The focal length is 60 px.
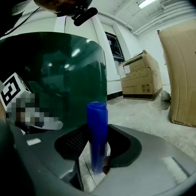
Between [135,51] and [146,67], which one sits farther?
[135,51]

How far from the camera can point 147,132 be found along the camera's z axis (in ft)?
0.559

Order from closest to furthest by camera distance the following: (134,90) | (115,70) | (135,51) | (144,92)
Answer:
(144,92) < (134,90) < (115,70) < (135,51)

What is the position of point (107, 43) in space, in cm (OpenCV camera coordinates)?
(17.9, -109.8, 90.6)

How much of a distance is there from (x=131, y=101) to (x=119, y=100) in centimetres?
19.6

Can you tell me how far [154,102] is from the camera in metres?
0.396

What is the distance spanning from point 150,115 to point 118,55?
187.0cm

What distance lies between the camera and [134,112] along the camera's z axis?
1.188ft

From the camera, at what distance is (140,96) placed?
0.577 meters

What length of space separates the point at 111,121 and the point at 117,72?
1.524 metres

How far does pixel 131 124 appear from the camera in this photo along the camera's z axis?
10.30 inches

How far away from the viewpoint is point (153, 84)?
42.4 centimetres

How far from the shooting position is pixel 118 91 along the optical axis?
3.382 ft

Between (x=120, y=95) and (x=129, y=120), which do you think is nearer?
(x=129, y=120)

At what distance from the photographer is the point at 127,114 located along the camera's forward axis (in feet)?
1.241

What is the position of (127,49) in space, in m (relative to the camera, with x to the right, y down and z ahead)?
(0.796, -1.329, 1.210)

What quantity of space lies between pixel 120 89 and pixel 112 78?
283 mm
